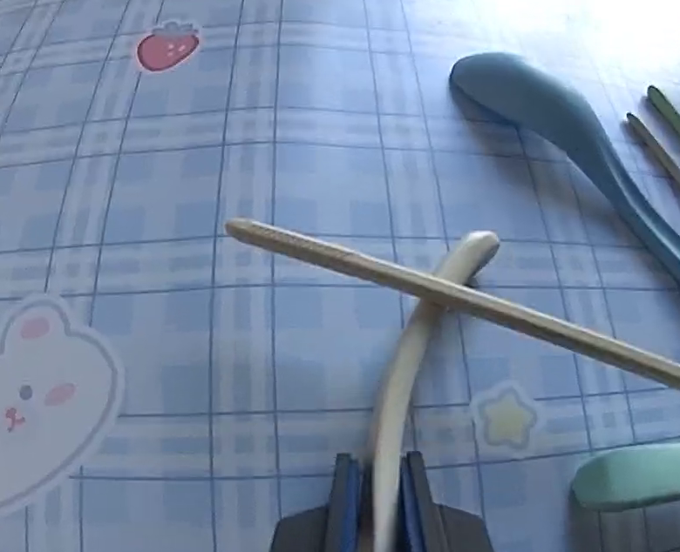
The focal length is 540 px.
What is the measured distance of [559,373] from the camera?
0.469 ft

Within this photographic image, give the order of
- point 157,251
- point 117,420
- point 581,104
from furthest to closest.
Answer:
point 581,104
point 157,251
point 117,420

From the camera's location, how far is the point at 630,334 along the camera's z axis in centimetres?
15.2

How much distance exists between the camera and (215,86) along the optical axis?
18.0 centimetres

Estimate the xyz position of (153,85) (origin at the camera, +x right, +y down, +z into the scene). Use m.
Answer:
(-0.067, -0.070, 0.179)

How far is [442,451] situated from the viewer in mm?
130

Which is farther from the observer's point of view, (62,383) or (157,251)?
(157,251)

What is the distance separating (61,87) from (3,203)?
53 millimetres

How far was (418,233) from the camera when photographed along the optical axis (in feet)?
0.522

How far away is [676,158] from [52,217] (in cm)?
23.7

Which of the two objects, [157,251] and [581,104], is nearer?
[157,251]

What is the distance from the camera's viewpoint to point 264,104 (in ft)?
0.582

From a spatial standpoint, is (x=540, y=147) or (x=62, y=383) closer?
(x=62, y=383)

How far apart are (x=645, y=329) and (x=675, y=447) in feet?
0.147

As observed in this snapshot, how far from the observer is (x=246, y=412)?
5.13 inches

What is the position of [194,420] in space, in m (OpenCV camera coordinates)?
(-0.037, 0.036, 0.128)

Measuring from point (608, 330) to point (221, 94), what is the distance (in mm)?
150

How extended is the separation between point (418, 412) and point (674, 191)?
0.465 ft

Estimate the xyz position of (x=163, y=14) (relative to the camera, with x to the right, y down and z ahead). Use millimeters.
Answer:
(-75, -112, 199)

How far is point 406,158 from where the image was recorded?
0.172 meters

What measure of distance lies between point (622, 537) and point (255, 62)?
0.653 ft

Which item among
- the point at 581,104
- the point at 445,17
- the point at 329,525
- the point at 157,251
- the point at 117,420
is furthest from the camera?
the point at 445,17

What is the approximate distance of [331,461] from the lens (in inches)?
4.99
